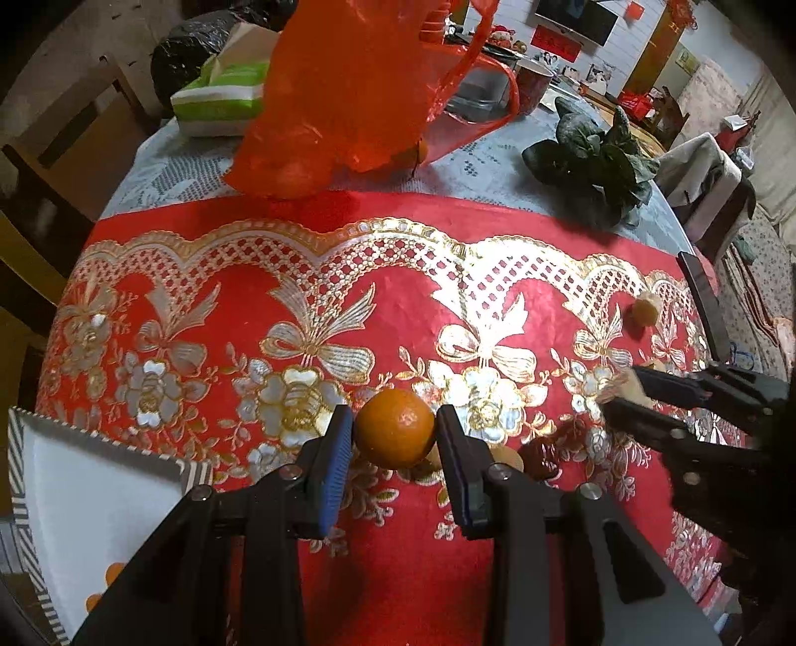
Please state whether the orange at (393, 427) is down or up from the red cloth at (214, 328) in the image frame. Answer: down
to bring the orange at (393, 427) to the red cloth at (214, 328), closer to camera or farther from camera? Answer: farther
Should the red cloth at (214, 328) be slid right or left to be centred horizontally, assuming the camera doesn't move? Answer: right
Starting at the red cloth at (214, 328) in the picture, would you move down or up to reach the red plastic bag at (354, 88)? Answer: up
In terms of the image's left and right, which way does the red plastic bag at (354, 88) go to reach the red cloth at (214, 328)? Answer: left
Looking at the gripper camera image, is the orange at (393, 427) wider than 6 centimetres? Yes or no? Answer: no
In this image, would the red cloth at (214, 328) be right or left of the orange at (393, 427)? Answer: left
